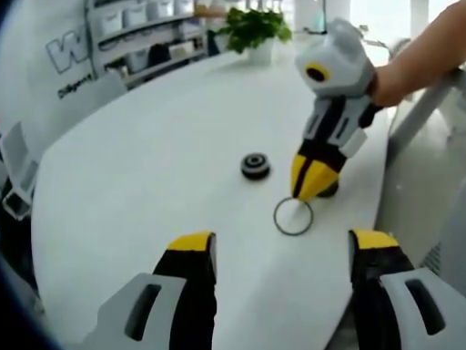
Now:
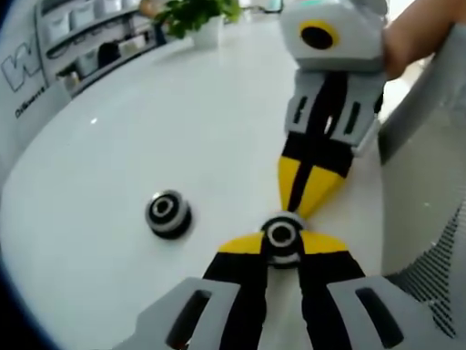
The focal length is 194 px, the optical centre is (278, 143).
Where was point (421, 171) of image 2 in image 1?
[442, 194]
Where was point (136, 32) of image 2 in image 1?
[185, 38]
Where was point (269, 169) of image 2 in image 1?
hidden
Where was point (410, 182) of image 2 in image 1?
[430, 203]
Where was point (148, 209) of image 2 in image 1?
[242, 161]
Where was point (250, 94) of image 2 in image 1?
[303, 106]
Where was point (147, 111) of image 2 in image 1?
[222, 108]
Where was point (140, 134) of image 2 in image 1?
[221, 123]
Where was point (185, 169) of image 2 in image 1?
[262, 145]
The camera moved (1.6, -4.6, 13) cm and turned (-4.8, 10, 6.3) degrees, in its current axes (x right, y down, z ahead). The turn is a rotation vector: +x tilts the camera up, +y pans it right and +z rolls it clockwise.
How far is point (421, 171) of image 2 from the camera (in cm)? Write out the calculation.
In image 1: (442, 194)
Lens distortion: too large to triangulate
Estimated depth ≈ 111.6 cm
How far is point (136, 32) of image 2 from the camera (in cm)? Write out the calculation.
In image 1: (185, 38)
Lens distortion: too large to triangulate
Estimated depth ≈ 180.2 cm
